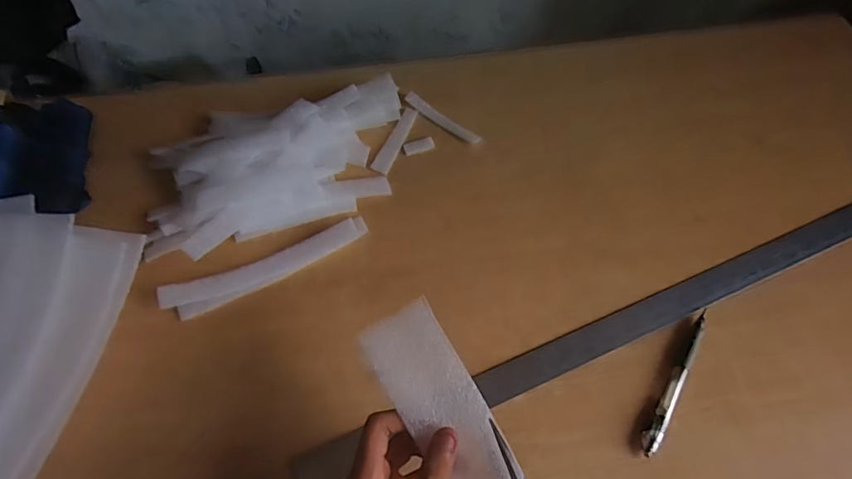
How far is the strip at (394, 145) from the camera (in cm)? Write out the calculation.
Edges: (412, 108), (377, 172)
True span ~ 8.5 cm
Span in pixels = sqrt((412 - 377)**2 + (172 - 108)**2) = 73 px
Focal length ~ 480 px
Distance = focal length * true span / span in pixels = 480 * 8.5 / 73 = 55.9 cm
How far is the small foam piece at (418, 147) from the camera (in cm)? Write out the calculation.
Edges: (403, 150), (434, 142)
True span ~ 3.8 cm
Span in pixels = sqrt((434 - 403)**2 + (150 - 142)**2) = 32 px
Distance = focal length * true span / span in pixels = 480 * 3.8 / 32 = 57.0 cm
